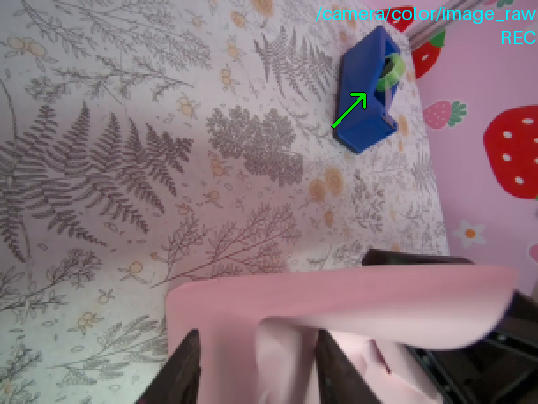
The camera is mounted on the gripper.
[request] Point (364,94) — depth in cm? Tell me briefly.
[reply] 31.2 centimetres from the camera.
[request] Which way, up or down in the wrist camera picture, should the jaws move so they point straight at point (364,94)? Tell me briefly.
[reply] The gripper should go up.
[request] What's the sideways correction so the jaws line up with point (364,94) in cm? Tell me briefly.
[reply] Close to 15.0 centimetres to the right.
